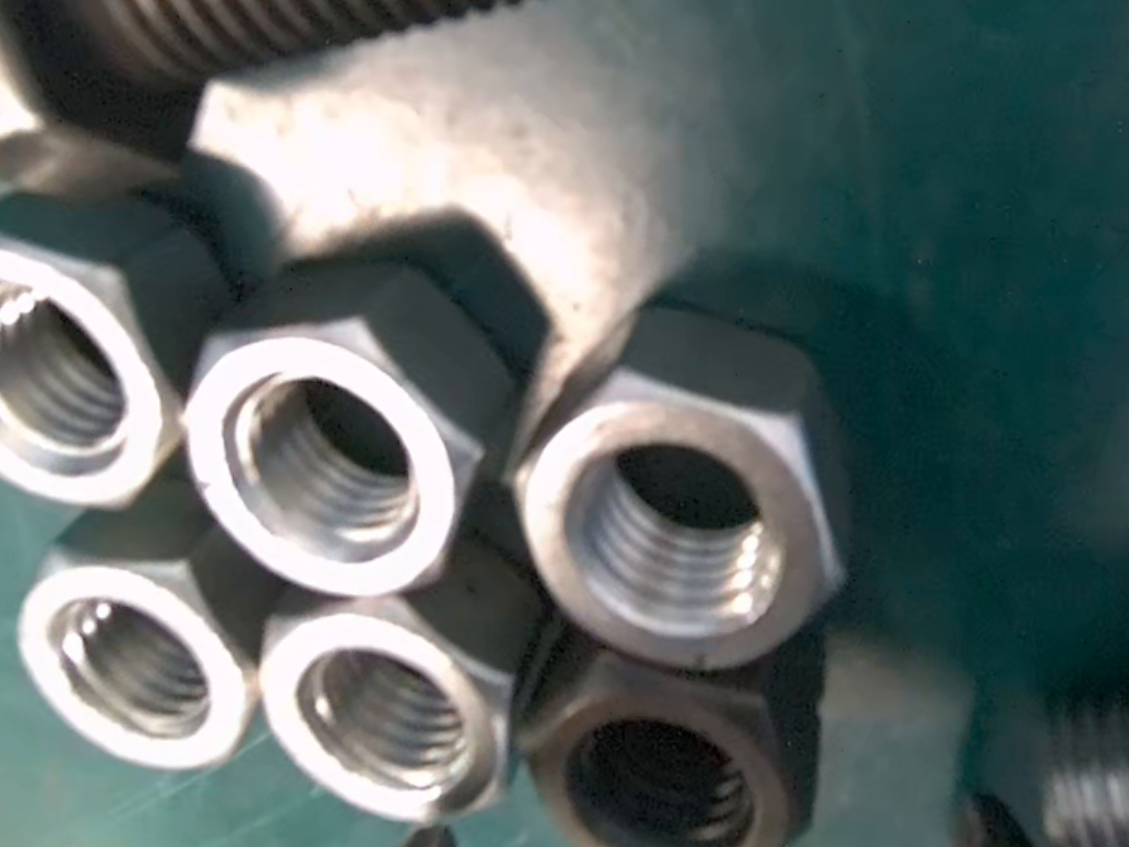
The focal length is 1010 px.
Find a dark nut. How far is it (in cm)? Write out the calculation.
Position in the image: (676, 765)
Opposite edges: (528, 760), (818, 765)
Size in pixels = √((818 - 528)² + (765 - 760)²) = 290 px
Actual size ≈ 2.5 cm
Depth = focal length · actual size / size in pixels = 1010 · 2.5 / 290 = 8.7 cm
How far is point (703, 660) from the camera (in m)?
0.08
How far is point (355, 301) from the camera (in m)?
0.08
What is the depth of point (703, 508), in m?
0.09
